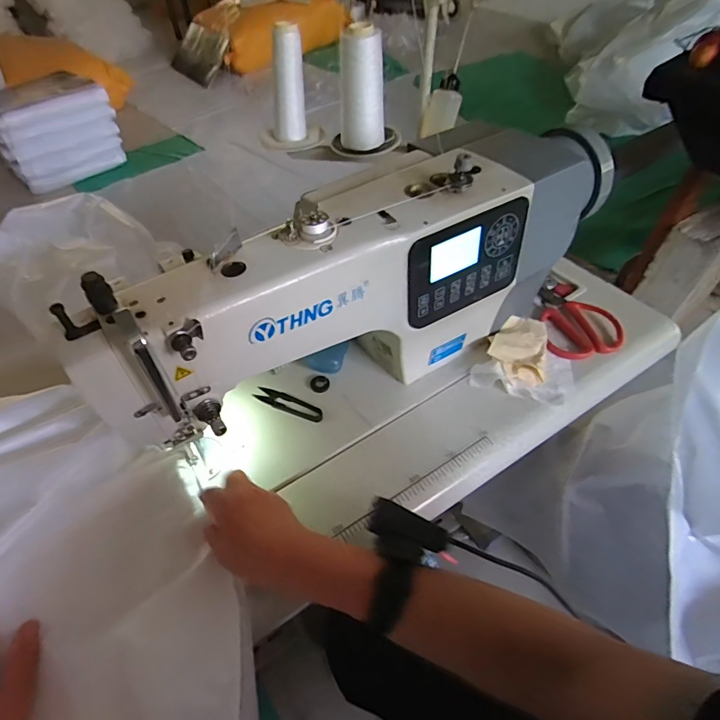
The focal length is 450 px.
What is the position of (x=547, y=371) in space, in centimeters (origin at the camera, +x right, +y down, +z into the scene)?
(23.7, 1.6, 59.7)

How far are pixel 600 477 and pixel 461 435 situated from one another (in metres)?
0.384

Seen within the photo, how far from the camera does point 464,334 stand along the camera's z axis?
585 mm

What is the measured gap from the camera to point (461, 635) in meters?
0.360

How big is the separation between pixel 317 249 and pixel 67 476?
335 mm

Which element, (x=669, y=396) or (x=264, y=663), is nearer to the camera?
(x=669, y=396)

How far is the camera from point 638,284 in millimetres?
1559

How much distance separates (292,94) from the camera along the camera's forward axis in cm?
79.1

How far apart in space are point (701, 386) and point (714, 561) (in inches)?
9.68

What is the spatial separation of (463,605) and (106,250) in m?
1.305

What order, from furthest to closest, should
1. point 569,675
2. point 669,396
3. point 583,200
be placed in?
point 669,396, point 583,200, point 569,675

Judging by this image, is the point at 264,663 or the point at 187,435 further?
the point at 264,663

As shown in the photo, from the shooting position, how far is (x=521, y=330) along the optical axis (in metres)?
0.636

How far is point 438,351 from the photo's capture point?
0.578m

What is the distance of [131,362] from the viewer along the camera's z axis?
32.8 centimetres

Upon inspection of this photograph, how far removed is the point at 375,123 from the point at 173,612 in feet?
2.535

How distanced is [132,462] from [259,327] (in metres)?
0.203

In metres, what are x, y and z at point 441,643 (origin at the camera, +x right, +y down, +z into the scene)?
(0.066, 0.232, 0.362)

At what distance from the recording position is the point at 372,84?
0.746 metres

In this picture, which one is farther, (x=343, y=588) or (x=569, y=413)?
(x=569, y=413)

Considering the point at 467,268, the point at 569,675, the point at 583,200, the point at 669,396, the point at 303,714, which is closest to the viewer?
the point at 569,675

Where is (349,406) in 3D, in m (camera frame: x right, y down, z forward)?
(-0.015, 0.059, 0.563)

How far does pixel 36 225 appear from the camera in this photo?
155.9 centimetres
